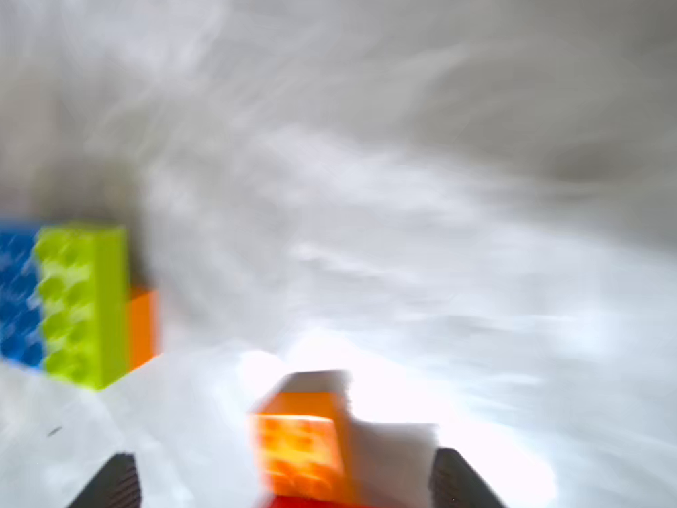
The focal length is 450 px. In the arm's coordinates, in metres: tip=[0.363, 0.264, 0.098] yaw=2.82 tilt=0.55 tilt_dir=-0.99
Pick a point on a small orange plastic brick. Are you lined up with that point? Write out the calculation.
Small orange plastic brick: at (301, 423)
Going straight down, the gripper lands at: (379, 332)
Gap right in the picture ≈ -0.025 m
Gap up in the picture ≈ -0.033 m
Picture right, in the arm's axes = (cos(yaw), sin(yaw)) = (cos(2.82), sin(2.82)) = (-0.949, 0.316)
Picture up, in the arm's axes = (-sin(yaw), cos(yaw)) = (-0.316, -0.949)
Move = gap right * picture right + gap up * picture up = -0.025 * (-0.949, 0.316) + (-0.033) * (-0.316, -0.949) = (0.034, 0.023) m
Goal = tip + move = (0.363, 0.264) + (0.034, 0.023) = (0.397, 0.287) m
Distance to move = sqrt(0.034^2 + 0.023^2) = 0.041 m
Lined up (within 0.02 m)? 0.041 >= 0.02, so no
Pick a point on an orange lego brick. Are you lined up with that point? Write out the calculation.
Orange lego brick: at (144, 322)
Going straight down, the gripper lands at: (379, 332)
Gap right in the picture ≈ -0.109 m
Gap up in the picture ≈ -0.011 m, ignoring height (the point only appears above the landing spot because of the viewpoint)
Picture right, in the arm's axes = (cos(yaw), sin(yaw)) = (cos(2.82), sin(2.82)) = (-0.949, 0.316)
Picture up, in the arm's axes = (-sin(yaw), cos(yaw)) = (-0.316, -0.949)
Move = gap right * picture right + gap up * picture up = -0.109 * (-0.949, 0.316) + (-0.011) * (-0.316, -0.949) = (0.107, -0.024) m
Goal = tip + move = (0.363, 0.264) + (0.107, -0.024) = (0.470, 0.240) m
Distance to move = sqrt(0.107^2 + (-0.024)^2) = 0.110 m
Lined up (within 0.02 m)? 0.110 >= 0.02, so no
